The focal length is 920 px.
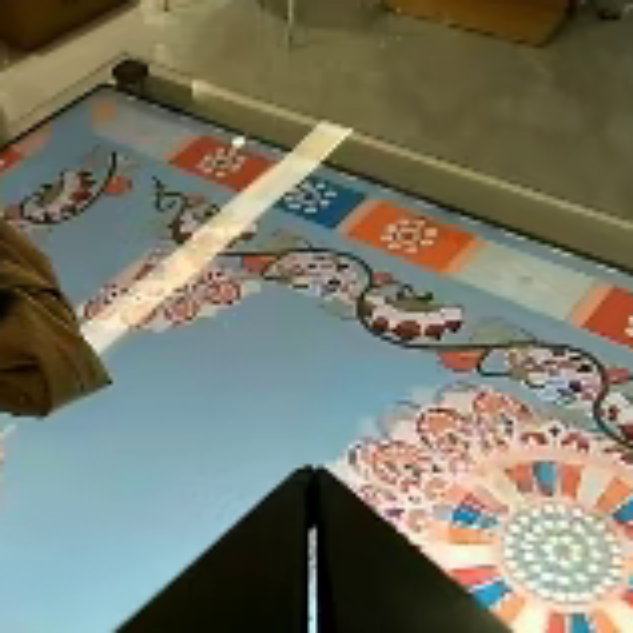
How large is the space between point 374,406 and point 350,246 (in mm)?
279

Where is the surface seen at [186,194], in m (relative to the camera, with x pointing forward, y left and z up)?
(1.278, 0.181, 0.169)

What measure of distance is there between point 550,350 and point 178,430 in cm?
41.6

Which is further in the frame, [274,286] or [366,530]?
[274,286]

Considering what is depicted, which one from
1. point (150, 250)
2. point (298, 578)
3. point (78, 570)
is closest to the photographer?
point (298, 578)

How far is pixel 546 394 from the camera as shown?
97.6 centimetres

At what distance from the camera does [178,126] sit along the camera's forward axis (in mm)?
1419

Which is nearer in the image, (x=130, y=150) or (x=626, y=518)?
(x=626, y=518)

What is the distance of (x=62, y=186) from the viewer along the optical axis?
1.302m

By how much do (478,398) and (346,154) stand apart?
514mm

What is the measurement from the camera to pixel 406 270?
1.136 metres

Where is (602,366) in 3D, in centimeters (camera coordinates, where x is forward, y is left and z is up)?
(100.7, -30.5, -5.5)

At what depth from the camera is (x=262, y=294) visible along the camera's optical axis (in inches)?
43.68

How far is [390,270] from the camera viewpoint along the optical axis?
1.137 meters

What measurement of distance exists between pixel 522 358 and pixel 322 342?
8.62 inches

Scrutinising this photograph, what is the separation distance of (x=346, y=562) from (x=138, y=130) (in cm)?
134.5

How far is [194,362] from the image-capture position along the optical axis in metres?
1.023

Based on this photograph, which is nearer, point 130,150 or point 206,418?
point 206,418

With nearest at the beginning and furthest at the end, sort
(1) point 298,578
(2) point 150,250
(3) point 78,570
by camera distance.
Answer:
(1) point 298,578, (3) point 78,570, (2) point 150,250

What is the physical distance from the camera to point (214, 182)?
1299 millimetres

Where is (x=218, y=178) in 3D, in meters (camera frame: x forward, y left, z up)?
(1.306, 0.139, 0.195)

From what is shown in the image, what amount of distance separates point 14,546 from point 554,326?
627 mm

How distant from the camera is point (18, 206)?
126.7cm
